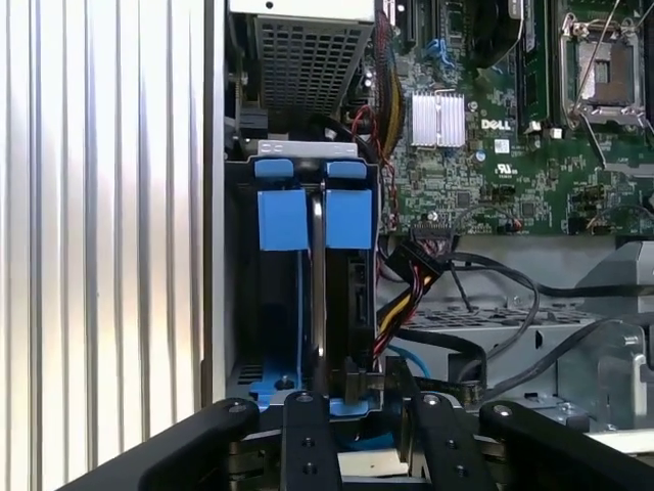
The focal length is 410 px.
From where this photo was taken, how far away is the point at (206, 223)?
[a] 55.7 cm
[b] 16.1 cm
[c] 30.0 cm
b
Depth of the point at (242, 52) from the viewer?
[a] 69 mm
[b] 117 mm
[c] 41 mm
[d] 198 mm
d
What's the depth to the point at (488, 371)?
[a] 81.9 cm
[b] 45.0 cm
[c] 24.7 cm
c
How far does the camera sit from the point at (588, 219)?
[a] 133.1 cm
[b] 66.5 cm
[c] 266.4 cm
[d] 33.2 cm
d
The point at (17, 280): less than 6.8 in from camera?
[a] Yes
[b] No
b
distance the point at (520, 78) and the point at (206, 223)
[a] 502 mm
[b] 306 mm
b
